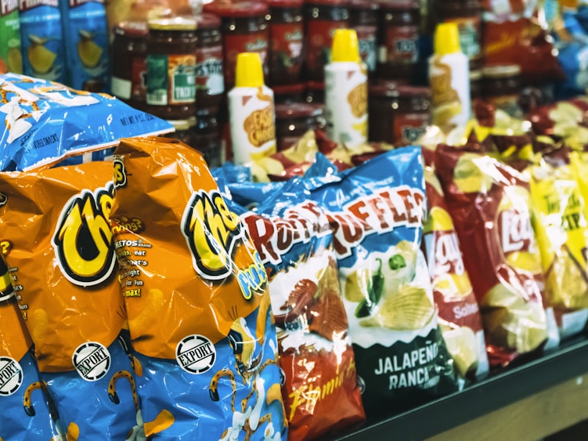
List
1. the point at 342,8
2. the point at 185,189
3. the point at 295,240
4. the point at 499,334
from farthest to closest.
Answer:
the point at 342,8 → the point at 499,334 → the point at 295,240 → the point at 185,189

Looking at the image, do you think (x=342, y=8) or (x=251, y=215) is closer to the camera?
(x=251, y=215)

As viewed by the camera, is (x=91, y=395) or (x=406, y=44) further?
(x=406, y=44)

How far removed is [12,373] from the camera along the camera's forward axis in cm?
115

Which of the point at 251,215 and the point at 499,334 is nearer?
the point at 251,215

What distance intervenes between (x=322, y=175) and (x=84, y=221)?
0.47 m

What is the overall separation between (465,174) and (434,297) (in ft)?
0.73

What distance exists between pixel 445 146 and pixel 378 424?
1.68ft

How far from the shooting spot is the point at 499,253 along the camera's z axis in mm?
1558

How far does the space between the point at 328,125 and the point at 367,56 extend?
20 centimetres

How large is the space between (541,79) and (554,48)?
82 millimetres

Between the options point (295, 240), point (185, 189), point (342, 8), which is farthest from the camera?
point (342, 8)

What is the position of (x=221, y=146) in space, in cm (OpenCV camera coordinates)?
(-13, -14, 176)

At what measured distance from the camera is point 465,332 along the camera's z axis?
4.89ft

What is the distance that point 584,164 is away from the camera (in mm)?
1761

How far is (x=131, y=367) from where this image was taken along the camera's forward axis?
3.83 feet

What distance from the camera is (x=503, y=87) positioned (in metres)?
2.12

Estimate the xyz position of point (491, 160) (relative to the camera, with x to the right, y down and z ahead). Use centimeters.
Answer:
(34, -10, 162)

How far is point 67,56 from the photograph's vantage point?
1672 millimetres

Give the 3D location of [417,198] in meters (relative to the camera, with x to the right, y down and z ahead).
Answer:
(0.19, -0.03, 1.44)

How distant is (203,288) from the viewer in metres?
1.09

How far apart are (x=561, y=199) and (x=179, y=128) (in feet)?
2.24

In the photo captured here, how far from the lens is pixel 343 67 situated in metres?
1.76
